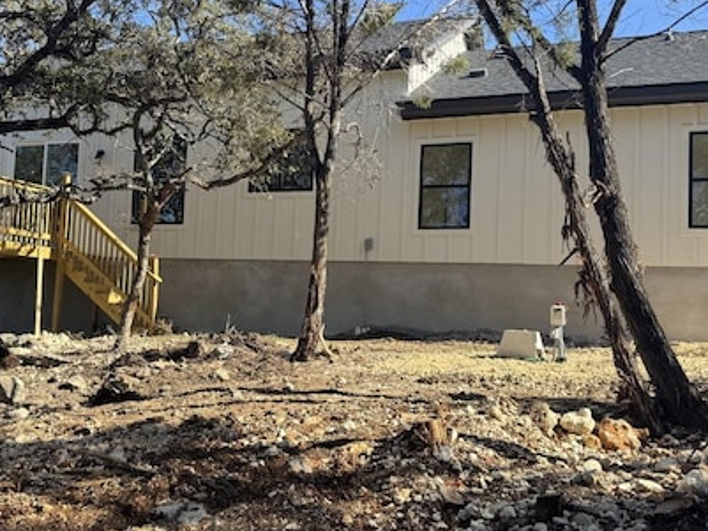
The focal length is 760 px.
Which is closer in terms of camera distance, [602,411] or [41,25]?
[602,411]

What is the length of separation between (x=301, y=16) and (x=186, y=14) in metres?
1.43

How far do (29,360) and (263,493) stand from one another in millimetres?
5879

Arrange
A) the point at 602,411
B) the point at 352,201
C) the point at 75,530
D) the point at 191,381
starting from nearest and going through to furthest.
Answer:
the point at 75,530, the point at 602,411, the point at 191,381, the point at 352,201

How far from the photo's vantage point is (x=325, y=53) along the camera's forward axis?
367 inches

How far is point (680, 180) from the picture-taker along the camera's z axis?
40.8 feet

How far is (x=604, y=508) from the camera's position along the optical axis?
12.9ft

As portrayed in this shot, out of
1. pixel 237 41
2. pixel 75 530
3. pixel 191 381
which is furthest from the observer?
pixel 237 41

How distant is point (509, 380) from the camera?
24.7ft

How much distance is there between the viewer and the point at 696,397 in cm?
563

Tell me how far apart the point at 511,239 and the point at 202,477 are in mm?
9713

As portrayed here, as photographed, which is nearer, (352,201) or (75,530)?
(75,530)

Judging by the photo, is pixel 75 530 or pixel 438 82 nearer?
pixel 75 530

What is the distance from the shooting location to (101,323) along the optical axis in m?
15.3

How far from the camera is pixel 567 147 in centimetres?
589

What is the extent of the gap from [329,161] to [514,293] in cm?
522

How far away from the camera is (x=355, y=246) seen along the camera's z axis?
555 inches

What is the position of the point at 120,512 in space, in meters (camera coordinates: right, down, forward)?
(-1.21, 1.28, 3.88)

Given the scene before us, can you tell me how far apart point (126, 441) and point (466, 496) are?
95.0 inches

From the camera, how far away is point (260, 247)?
14.7 metres

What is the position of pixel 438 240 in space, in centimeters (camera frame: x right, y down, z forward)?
(149, -44, 1365)

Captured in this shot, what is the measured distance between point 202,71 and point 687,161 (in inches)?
306

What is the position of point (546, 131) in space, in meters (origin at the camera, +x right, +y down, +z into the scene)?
(1.48, -1.04, 5.99)
